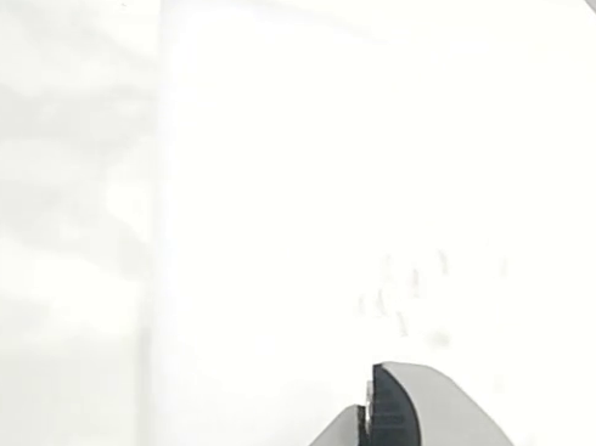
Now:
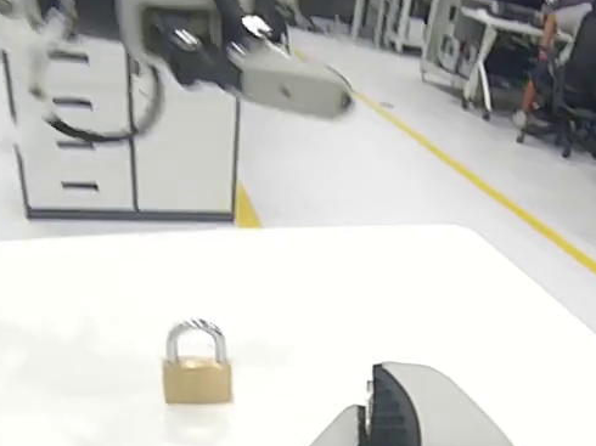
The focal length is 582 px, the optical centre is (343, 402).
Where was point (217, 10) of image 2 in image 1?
out of view
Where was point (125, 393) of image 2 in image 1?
[104, 131]
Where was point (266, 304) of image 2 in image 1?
[300, 29]
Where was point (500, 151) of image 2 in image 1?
out of view
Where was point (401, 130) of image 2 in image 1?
out of view
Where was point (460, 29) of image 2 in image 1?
out of view
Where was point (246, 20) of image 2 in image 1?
out of view
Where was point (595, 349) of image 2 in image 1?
out of view
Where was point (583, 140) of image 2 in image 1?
out of view
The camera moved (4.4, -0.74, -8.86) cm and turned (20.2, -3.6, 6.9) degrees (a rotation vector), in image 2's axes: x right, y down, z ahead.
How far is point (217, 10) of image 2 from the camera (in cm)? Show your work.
Same point in image 1: out of view, so can't triangulate
Estimated depth ≈ 25.8 cm
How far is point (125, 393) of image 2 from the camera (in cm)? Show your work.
Same point in image 1: (104, 131)
Lens distortion: too large to triangulate
Estimated depth ≈ 39.9 cm
